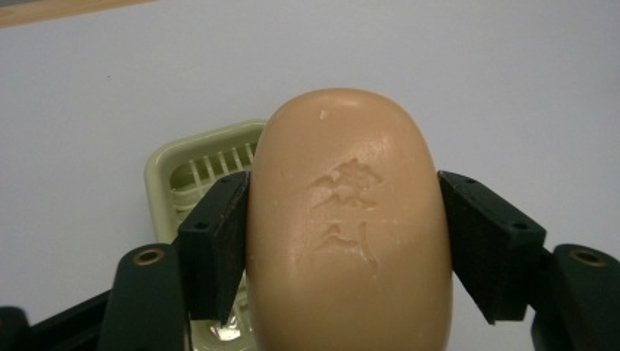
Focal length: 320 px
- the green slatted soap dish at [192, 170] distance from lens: 19.2 centimetres
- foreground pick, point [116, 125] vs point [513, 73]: Point [116, 125]
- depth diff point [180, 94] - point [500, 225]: 17.5 centimetres
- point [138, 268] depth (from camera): 6.2 centimetres
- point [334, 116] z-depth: 9.0 centimetres
